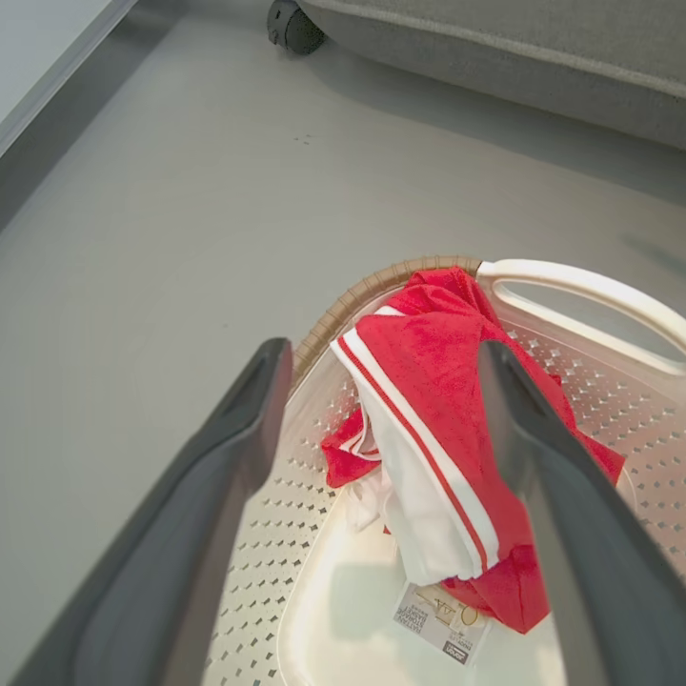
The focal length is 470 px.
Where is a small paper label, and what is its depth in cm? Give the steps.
Location: (443, 623)
Endpoints: (401, 596), (478, 643)
Size in pixels = √((478 - 401)² + (643 - 596)²) = 90 px
True size ≈ 5.7 cm
Depth = focal length · true size / size in pixels = 470 · 5.7 / 90 = 29.8 cm
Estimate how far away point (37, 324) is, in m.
0.44
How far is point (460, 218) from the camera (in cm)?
41.1
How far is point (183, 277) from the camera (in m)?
0.43
